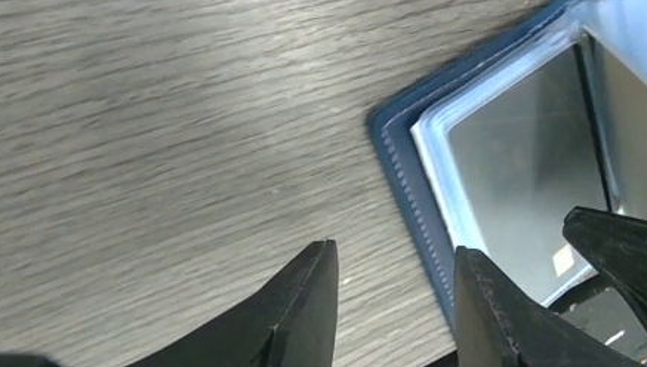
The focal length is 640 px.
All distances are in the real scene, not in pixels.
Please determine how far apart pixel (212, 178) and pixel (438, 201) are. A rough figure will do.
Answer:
7 cm
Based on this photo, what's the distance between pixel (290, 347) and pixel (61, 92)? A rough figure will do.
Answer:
8 cm
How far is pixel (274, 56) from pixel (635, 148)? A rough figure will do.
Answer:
12 cm
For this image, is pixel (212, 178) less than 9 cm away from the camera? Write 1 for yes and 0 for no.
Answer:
0
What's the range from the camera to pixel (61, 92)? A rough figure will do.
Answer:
14 cm
